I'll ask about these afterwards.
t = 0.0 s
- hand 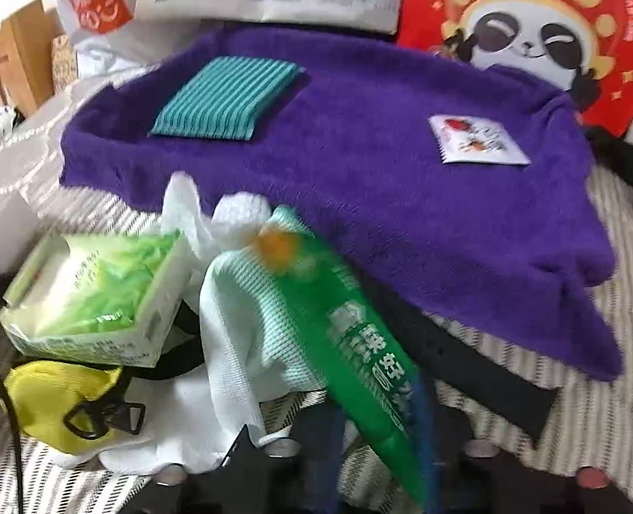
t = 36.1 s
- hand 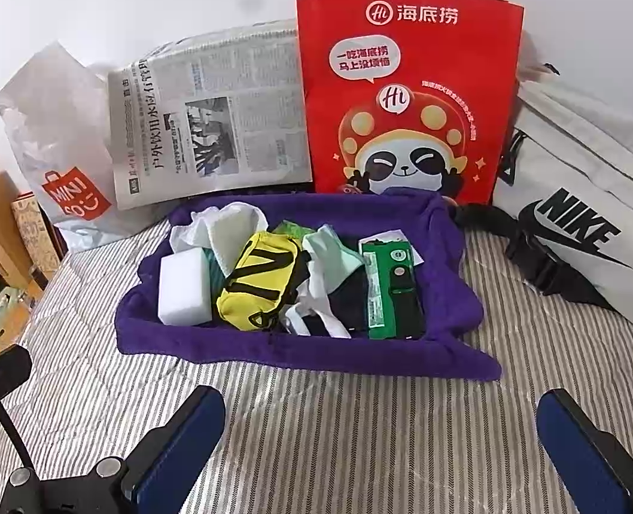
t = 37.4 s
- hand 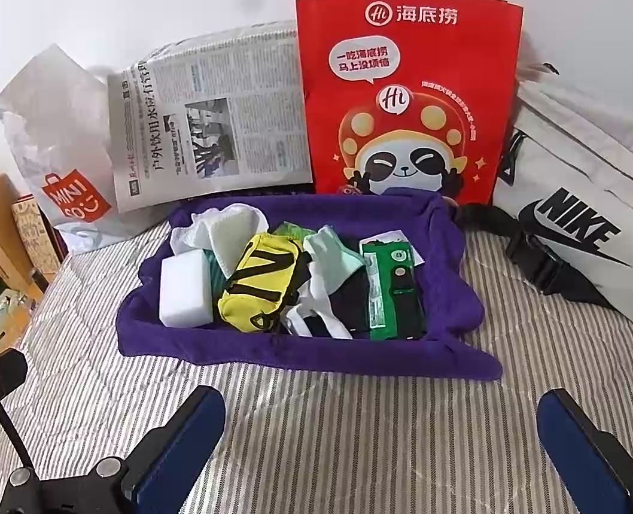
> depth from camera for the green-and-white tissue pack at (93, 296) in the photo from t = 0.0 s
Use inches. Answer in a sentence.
It's 4.5 inches away.
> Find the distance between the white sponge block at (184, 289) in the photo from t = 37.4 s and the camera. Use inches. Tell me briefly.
Depth: 14.1 inches.
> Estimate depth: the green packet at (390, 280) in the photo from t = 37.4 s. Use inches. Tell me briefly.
Close to 14.9 inches.
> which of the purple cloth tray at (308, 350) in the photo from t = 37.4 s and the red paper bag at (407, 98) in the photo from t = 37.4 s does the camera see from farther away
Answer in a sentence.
The red paper bag is more distant.
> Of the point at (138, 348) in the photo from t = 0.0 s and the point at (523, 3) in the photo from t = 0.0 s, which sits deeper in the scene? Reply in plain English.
The point at (523, 3) in the photo from t = 0.0 s, by depth.
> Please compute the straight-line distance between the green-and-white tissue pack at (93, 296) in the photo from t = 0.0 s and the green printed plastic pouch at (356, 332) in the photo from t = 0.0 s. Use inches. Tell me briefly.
Just about 3.7 inches.
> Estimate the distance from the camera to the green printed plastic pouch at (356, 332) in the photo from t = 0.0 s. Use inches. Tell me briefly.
Roughly 4.2 inches.
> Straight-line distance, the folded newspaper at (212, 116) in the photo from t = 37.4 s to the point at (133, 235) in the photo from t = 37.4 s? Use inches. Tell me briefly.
Roughly 9.1 inches.
